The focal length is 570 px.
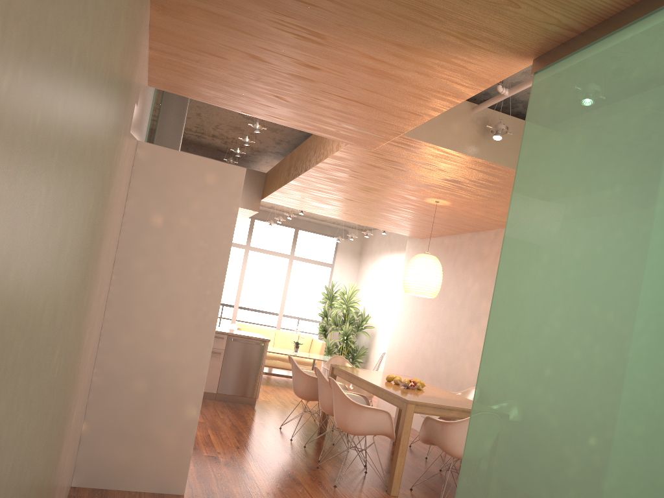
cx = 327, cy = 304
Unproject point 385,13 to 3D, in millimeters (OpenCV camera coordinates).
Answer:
(228, -1150, 2259)

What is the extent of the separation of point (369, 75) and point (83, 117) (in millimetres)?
1908

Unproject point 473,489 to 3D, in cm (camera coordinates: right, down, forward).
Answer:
(58, 73, 227)

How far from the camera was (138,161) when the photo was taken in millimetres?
3714

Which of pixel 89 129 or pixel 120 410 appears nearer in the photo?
pixel 89 129

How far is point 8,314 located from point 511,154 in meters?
4.28

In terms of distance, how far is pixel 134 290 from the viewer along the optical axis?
3.74 m

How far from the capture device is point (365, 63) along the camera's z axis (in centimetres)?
274

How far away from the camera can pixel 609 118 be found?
193 centimetres

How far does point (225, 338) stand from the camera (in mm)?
7433

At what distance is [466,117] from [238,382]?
456cm

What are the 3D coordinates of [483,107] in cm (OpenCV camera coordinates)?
(116, -146, 426)

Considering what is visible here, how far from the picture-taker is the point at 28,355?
3.79ft

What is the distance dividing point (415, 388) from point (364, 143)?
102 inches

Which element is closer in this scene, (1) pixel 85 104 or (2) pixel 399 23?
(1) pixel 85 104

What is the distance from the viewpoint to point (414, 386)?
567cm

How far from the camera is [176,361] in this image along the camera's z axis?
385 cm

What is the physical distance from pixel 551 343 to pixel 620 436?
426 mm

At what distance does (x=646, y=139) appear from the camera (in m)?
1.76

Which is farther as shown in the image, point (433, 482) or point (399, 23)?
point (433, 482)

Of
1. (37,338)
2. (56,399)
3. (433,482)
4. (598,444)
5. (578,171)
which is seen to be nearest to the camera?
(37,338)

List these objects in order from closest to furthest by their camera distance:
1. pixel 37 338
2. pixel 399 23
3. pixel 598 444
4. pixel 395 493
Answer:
pixel 37 338, pixel 598 444, pixel 399 23, pixel 395 493

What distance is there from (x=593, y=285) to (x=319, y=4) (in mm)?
1509
